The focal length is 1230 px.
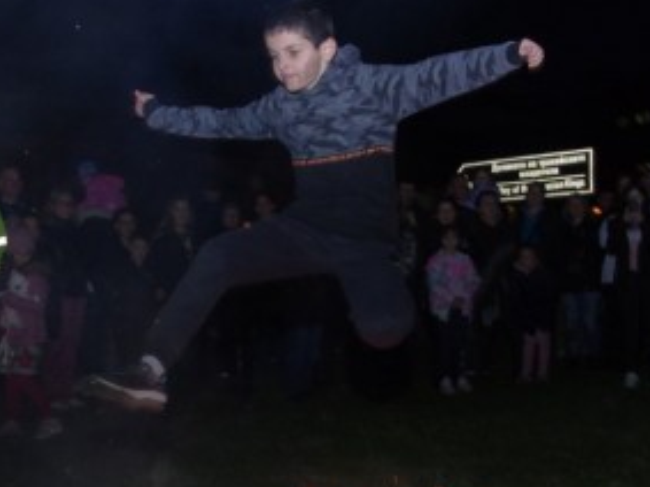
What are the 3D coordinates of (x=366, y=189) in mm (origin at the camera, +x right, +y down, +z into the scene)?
(155, -203, 4668)

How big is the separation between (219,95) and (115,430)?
2.63 metres

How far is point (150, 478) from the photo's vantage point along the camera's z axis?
704cm

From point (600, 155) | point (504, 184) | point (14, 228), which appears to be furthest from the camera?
point (600, 155)

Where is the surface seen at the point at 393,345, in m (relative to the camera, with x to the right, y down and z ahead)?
(0.27, 0.40, 4.81)

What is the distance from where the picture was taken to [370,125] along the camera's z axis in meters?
4.65

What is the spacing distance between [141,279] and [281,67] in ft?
20.1

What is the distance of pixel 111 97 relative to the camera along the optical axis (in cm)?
1717

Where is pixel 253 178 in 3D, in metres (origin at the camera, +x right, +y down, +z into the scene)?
(-0.92, -0.84, 15.78)

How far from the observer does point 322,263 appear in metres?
4.73

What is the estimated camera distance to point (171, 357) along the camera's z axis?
4.87m

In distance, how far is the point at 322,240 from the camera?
470cm

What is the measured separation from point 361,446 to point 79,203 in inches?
155

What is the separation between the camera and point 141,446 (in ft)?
26.7

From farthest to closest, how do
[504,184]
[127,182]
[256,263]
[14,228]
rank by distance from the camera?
[504,184] → [127,182] → [14,228] → [256,263]

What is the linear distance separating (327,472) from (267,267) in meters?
2.81

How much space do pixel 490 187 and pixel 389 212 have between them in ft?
24.0

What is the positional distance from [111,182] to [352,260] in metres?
6.34

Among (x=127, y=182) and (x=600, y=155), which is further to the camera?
(x=600, y=155)

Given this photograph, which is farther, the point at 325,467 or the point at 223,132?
the point at 325,467

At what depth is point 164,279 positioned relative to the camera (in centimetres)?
1010

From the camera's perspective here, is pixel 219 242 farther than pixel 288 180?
No

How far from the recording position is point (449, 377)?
10.8 metres
